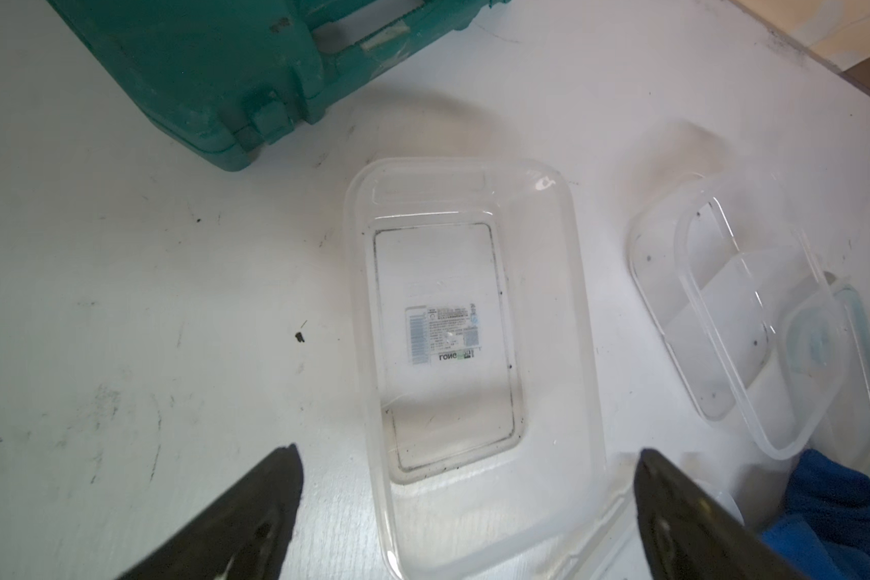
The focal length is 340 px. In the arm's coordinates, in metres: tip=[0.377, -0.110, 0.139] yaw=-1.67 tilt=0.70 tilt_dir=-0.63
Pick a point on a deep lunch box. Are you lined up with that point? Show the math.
Deep lunch box: pixel (456, 339)
Spot straight below the gripper: (388, 387)
Offset right in the picture ≈ 0.043 m
Offset up in the picture ≈ 0.025 m
Picture right, in the arm's axes = (cos(yaw), sin(yaw)) = (cos(-1.67), sin(-1.67)) = (-0.099, -0.995)
Picture up, in the arm's axes = (-sin(yaw), cos(yaw)) = (0.995, -0.099)
Move = offset right × picture right + offset up × picture up = 0.043 × (-0.099, -0.995) + 0.025 × (0.995, -0.099) = (0.021, -0.045) m
Target = tip + move = (0.377, -0.110) + (0.021, -0.045) = (0.398, -0.155) m
Distance to move = √(0.021² + (-0.045)²) = 0.050 m
Lined up (within 0.02 m)? 0.050 ≥ 0.02, so no
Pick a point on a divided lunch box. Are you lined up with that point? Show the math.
Divided lunch box: pixel (720, 312)
Spot straight below the gripper: (388, 387)
Offset right in the picture ≈ 0.300 m
Offset up in the picture ≈ 0.043 m
Picture right, in the arm's axes = (cos(yaw), sin(yaw)) = (cos(-1.67), sin(-1.67)) = (-0.099, -0.995)
Picture up, in the arm's axes = (-sin(yaw), cos(yaw)) = (0.995, -0.099)
Move = offset right × picture right + offset up × picture up = 0.300 × (-0.099, -0.995) + 0.043 × (0.995, -0.099) = (0.013, -0.303) m
Target = tip + move = (0.377, -0.110) + (0.013, -0.303) = (0.390, -0.413) m
Distance to move = √(0.013² + (-0.303)²) = 0.303 m
Lined up (within 0.02 m)? 0.303 ≥ 0.02, so no
